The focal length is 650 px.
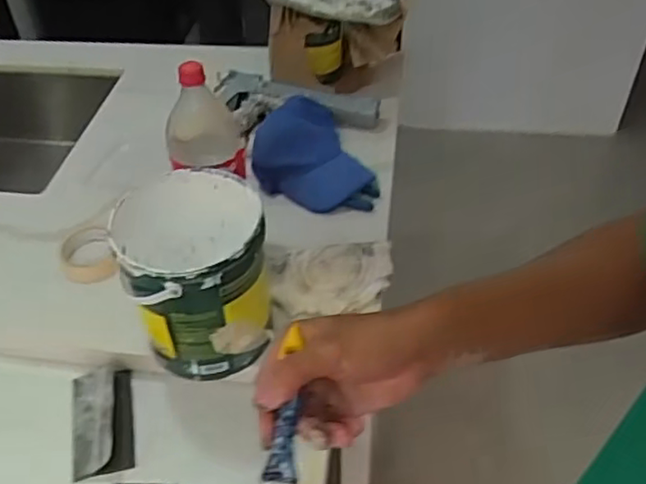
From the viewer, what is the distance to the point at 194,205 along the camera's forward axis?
819 millimetres

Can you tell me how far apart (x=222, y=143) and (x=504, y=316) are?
0.47 m

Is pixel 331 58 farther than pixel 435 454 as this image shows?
No

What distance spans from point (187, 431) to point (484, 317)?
1.579ft

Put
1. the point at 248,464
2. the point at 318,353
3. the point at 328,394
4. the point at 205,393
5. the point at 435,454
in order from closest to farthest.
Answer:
the point at 318,353 < the point at 328,394 < the point at 248,464 < the point at 205,393 < the point at 435,454

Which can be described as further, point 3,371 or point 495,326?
point 3,371

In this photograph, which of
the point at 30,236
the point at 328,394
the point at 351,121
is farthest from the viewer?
the point at 351,121

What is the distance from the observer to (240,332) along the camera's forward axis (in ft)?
2.56

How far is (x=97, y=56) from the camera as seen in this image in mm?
1345

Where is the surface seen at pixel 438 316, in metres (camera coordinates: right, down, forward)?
(0.082, 0.053, 0.470)

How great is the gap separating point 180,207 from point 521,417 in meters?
1.07

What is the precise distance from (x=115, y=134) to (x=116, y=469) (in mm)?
643

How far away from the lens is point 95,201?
3.564 ft

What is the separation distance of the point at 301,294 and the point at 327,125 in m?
0.39

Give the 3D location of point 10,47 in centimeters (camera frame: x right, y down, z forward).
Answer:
(-69.1, -43.1, 138.9)

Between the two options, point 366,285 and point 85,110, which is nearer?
point 366,285

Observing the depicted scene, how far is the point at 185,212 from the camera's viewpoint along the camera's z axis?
0.82 metres

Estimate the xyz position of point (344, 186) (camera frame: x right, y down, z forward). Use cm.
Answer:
(3.3, -8.9, 104.8)

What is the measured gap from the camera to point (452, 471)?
1527mm

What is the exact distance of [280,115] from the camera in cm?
109.7

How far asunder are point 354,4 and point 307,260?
0.55 meters

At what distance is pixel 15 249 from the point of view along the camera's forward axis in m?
1.00

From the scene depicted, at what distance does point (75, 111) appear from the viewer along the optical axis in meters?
1.62
